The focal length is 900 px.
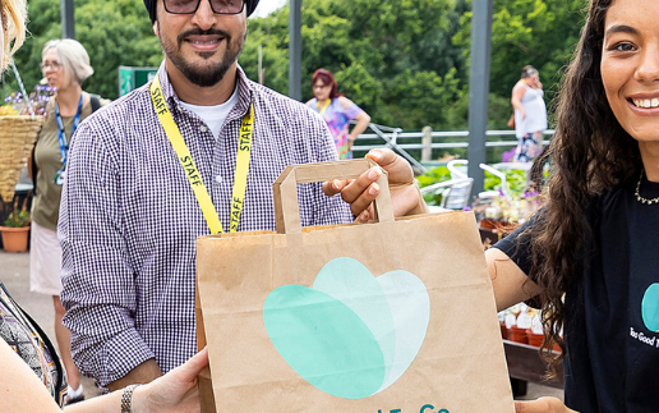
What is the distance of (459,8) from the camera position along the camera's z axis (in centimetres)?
3050

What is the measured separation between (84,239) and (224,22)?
1.95ft

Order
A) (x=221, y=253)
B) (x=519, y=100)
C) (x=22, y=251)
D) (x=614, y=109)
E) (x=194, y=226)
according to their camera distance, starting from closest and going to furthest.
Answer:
(x=221, y=253) < (x=614, y=109) < (x=194, y=226) < (x=22, y=251) < (x=519, y=100)

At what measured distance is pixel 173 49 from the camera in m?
2.09

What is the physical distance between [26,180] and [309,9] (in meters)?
19.9

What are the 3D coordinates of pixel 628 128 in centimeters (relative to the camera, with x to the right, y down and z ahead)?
(50, -13, 150)

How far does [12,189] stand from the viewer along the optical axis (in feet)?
17.9

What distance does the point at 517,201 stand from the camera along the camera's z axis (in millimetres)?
5655

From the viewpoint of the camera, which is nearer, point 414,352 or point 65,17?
point 414,352

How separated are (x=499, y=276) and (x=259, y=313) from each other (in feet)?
2.06

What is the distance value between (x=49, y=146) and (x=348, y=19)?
24.5m

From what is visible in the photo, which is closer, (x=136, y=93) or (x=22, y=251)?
(x=136, y=93)

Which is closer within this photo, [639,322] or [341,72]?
[639,322]

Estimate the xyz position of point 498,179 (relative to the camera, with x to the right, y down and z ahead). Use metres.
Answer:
(1.78, -0.29, 9.47)

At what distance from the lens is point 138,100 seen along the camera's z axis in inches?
83.8

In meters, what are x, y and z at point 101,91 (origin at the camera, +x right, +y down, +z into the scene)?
(-6.54, -3.30, 25.43)

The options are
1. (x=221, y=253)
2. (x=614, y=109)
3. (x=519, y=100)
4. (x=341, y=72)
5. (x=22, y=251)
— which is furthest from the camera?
(x=341, y=72)

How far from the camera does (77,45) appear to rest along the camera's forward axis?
585 centimetres

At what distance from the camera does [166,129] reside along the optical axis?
2057 millimetres

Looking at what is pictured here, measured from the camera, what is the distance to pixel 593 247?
1620 mm

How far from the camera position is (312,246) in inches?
51.6

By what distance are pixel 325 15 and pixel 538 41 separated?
7.06m

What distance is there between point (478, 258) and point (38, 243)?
4440 millimetres
